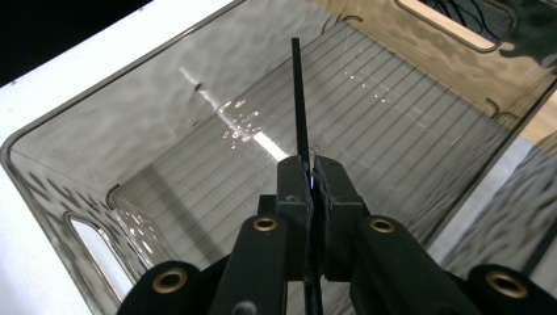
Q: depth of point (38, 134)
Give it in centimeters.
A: Its depth is about 13.2 cm.
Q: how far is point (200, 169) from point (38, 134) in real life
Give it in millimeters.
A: Around 92 mm.
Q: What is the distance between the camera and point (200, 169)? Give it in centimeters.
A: The depth is 20.1 cm.
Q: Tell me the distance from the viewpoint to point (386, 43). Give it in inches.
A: 9.5 in, roughly.
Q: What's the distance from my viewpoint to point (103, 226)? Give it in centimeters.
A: 15.9 cm, roughly.
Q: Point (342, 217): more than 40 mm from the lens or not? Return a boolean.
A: True
